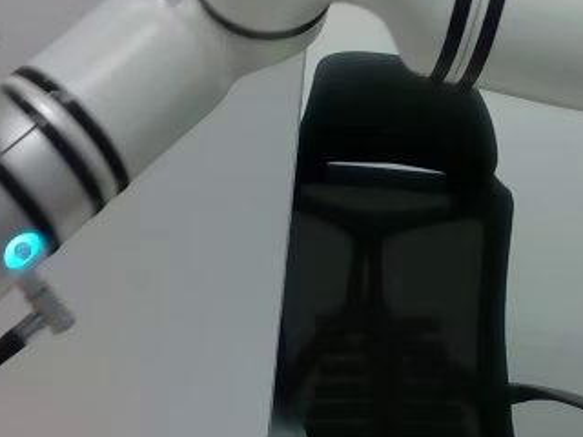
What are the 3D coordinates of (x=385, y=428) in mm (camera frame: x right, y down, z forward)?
(159, 357, 1863)

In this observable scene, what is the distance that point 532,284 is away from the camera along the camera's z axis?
2.604 metres

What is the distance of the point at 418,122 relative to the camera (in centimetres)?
190.4

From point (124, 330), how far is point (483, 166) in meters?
1.205

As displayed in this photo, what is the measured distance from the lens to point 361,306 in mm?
1889

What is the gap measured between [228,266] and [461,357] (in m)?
1.121

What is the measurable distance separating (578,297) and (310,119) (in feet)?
3.363

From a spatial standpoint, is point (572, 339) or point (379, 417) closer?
point (379, 417)

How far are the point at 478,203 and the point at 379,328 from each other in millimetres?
277

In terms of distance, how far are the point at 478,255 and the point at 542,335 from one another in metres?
0.782

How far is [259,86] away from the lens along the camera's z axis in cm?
83.1

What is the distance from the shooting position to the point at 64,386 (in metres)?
0.857

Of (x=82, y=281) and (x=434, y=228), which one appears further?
(x=434, y=228)

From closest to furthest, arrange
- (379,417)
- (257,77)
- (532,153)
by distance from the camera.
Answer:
(257,77)
(379,417)
(532,153)

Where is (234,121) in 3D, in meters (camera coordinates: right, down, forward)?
(-0.043, -0.073, 0.834)

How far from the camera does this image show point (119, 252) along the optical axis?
84.7 cm

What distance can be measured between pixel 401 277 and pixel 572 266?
0.839 meters

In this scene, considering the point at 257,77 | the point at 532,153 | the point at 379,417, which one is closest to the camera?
the point at 257,77

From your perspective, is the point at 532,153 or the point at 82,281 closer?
the point at 82,281

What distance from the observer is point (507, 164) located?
8.509ft

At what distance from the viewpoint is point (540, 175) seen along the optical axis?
2.589 metres

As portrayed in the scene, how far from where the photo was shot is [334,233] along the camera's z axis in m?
1.898

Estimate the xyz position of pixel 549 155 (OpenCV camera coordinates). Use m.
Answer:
(0.592, -0.143, 2.586)
